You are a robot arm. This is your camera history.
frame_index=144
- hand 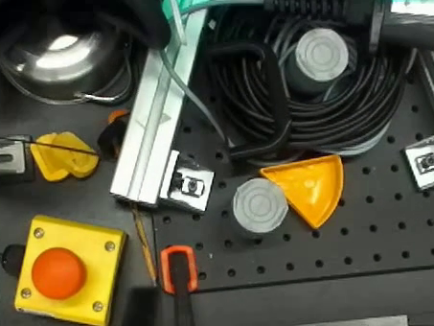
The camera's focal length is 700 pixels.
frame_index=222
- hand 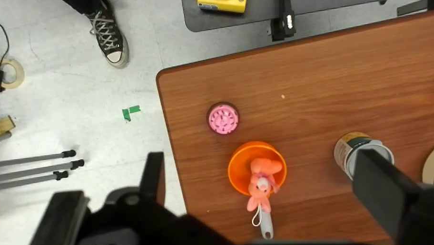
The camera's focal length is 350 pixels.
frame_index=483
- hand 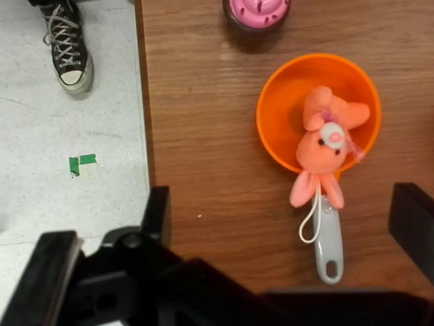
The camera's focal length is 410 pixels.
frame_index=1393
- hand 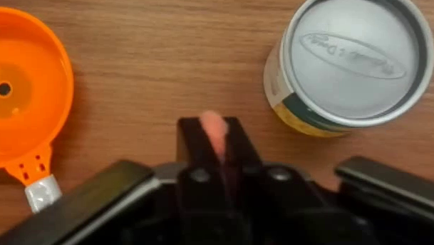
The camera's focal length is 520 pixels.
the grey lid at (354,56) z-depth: 25.8 cm
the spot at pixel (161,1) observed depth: 31.1 cm
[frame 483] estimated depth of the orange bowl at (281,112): 32.0 cm
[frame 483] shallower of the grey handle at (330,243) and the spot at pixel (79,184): the grey handle at (330,243)
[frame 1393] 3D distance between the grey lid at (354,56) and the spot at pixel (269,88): 5.3 cm
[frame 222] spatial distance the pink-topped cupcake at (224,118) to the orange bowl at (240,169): 10.7 cm
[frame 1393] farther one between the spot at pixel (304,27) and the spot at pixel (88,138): the spot at pixel (88,138)
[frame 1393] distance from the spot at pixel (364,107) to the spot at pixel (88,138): 14.8 cm
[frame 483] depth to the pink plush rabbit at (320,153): 28.3 cm
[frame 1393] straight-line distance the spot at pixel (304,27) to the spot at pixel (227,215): 16.5 cm
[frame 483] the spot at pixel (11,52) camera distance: 107.8 cm
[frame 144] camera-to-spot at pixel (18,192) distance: 60.6 cm
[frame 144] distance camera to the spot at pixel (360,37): 59.5 cm
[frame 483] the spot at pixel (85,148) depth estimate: 108.0 cm
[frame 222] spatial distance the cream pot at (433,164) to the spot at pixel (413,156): 3.0 cm
